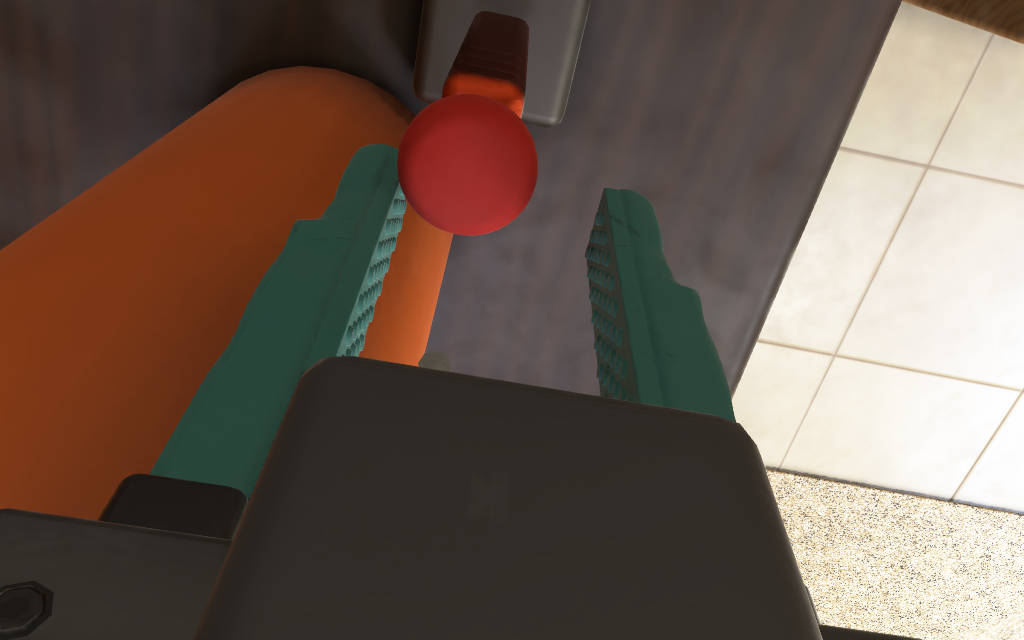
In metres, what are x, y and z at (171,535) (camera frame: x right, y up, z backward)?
(-0.028, -0.017, -0.062)

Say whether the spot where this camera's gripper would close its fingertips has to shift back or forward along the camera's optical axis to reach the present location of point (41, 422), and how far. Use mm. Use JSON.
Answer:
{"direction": "back", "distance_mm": 46}

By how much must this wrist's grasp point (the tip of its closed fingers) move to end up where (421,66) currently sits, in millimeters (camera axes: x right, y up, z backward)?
(-29, 63, -102)

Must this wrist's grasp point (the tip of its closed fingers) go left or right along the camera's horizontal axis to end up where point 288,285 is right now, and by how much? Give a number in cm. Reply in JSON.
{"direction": "left", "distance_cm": 3.0}

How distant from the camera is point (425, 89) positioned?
0.891 feet

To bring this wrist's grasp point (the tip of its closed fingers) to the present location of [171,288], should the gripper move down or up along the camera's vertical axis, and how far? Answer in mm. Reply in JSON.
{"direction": "down", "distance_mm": 20}

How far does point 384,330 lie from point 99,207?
68mm

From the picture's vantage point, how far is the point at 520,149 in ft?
0.448

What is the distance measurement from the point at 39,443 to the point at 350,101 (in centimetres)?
17.4

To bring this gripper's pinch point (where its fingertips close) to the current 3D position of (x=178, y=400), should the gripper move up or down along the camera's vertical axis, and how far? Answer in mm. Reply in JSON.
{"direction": "down", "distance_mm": 39}

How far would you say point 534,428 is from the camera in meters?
0.048

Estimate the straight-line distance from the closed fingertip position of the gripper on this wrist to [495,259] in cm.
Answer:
16.0

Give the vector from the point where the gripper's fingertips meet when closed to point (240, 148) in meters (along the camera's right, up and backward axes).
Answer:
(-0.070, 0.020, -0.038)

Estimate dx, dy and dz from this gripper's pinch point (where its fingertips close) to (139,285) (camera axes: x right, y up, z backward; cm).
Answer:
(-6.6, -1.9, 2.6)

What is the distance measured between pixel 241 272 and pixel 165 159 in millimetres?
61

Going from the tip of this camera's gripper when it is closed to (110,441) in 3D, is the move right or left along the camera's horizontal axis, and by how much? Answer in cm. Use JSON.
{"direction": "left", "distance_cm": 6.2}

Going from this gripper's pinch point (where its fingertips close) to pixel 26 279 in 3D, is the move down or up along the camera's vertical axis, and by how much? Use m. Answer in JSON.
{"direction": "down", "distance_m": 0.018}

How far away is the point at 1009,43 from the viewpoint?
3.616ft

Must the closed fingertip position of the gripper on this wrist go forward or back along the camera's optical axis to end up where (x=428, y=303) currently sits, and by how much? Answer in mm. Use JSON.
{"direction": "forward", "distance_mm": 71}

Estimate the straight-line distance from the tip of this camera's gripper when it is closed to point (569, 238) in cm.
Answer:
15.6
